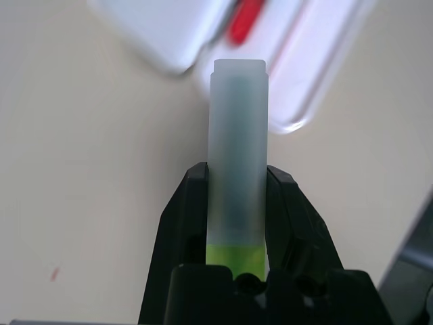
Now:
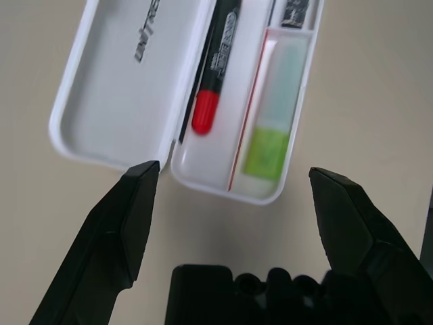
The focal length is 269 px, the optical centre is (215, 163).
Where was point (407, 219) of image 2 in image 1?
[417, 178]
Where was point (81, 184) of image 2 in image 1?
[91, 70]
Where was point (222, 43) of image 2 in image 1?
out of view
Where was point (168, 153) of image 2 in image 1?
[194, 55]
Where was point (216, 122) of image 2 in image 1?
[253, 36]
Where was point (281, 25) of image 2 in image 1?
out of view
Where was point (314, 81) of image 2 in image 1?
[368, 17]
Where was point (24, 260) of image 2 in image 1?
[16, 135]
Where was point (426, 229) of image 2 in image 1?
out of view
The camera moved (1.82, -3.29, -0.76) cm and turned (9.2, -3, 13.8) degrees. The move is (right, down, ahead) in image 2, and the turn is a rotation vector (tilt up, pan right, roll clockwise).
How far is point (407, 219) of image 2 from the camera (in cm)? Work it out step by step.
Same point in image 1: (417, 178)
Lens distortion: small
With the camera's turn undone = (417, 178) rotated by (-9.2, 3, -13.8) degrees = (444, 170)
Parallax in y = 170 - 219 = -49 px
Pixels from centre = 170 - 163 = 7 px
Depth = (focal length · move down - pixels from centre · move ahead) / parallax = (269 · (-3.29) - 7 · (-0.76)) / (-49) = (-885.01 - (-5.32)) / (-49) = -879.69 / (-49) = 18.0 cm
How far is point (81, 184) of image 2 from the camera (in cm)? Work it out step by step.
Same point in image 1: (91, 70)
Lens distortion: small
With the camera's turn undone = (91, 70) rotated by (-9.2, 3, -13.8) degrees = (99, 146)
Parallax in y = 146 - 184 = -38 px
Pixels from centre = 146 - 163 = -17 px
Depth = (focal length · move down - pixels from centre · move ahead) / parallax = (269 · (-3.29) - (-17) · (-0.76)) / (-38) = (-885.01 - 12.92) / (-38) = -897.93 / (-38) = 23.6 cm
